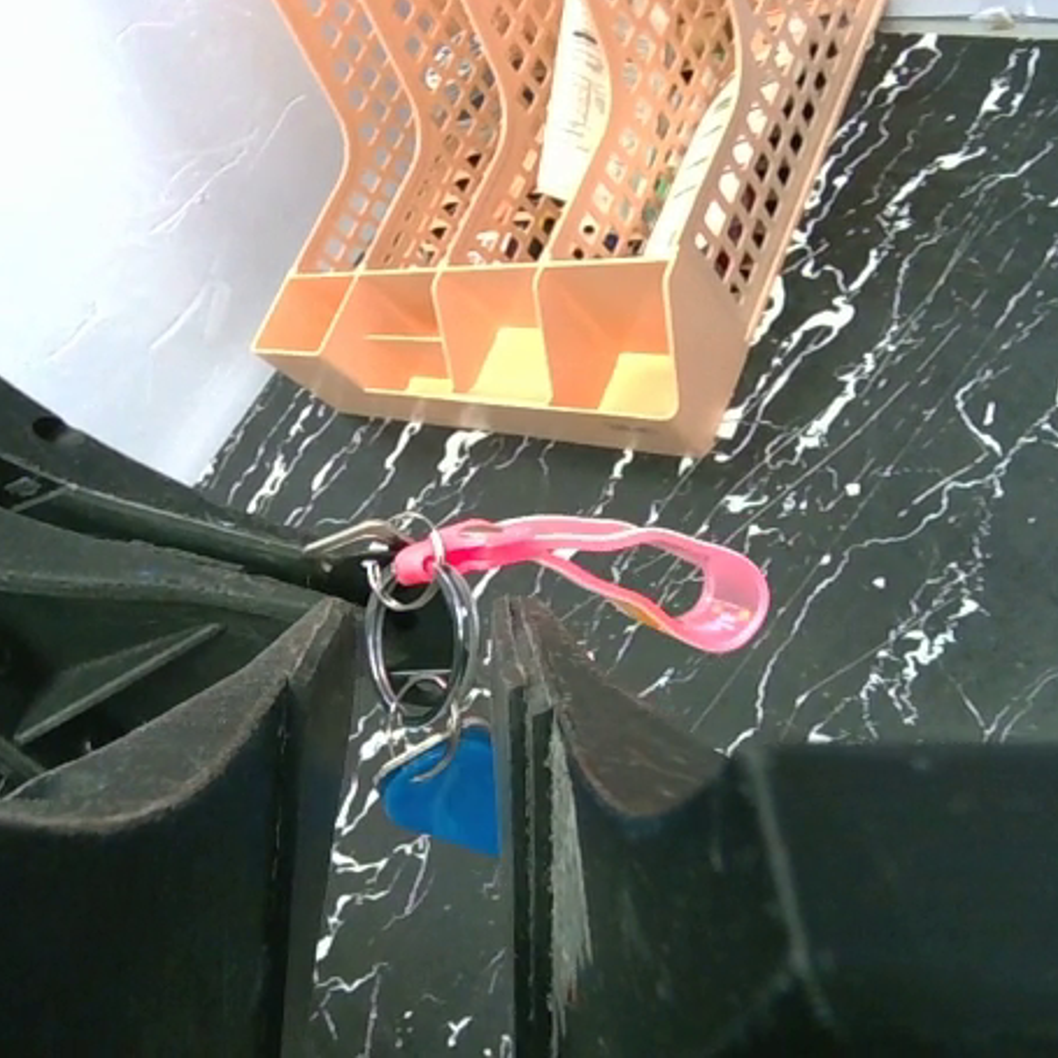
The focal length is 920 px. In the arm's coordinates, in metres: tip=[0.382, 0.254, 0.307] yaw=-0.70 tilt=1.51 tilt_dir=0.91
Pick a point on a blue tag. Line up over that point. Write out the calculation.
Blue tag: pixel (452, 803)
Spot straight below the gripper: (904, 906)
Offset right in the picture ≈ -0.012 m
Offset up in the picture ≈ -0.023 m, ignoring height (the point only appears above the landing spot because of the viewpoint)
Picture right, in the arm's axes = (cos(yaw), sin(yaw)) = (cos(-0.70), sin(-0.70)) = (0.765, -0.644)
Picture up, in the arm's axes = (-sin(yaw), cos(yaw)) = (0.644, 0.765)
Move = offset right * picture right + offset up * picture up = -0.012 * (0.765, -0.644) + (-0.023) * (0.644, 0.765) = (-0.024, -0.010) m
New position = tip + move = (0.382, 0.254) + (-0.024, -0.010) = (0.358, 0.244) m
Distance to move = sqrt((-0.024)^2 + (-0.010)^2) = 0.026 m
Lined up already (within 0.02 m)? 0.026 >= 0.02, so no
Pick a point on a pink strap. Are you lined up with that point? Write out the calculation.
Pink strap: pixel (473, 540)
Spot straight below the gripper: (904, 906)
Offset right in the picture ≈ 0.004 m
Offset up in the picture ≈ 0.017 m
Picture right, in the arm's axes = (cos(yaw), sin(yaw)) = (cos(-0.70), sin(-0.70)) = (0.765, -0.644)
Picture up, in the arm's axes = (-sin(yaw), cos(yaw)) = (0.644, 0.765)
Move = offset right * picture right + offset up * picture up = 0.004 * (0.765, -0.644) + 0.017 * (0.644, 0.765) = (0.014, 0.010) m
New position = tip + move = (0.382, 0.254) + (0.014, 0.010) = (0.396, 0.264) m
Distance to move = sqrt(0.014^2 + 0.010^2) = 0.017 m
Lined up (within 0.02 m)? 0.017 < 0.02, so yes
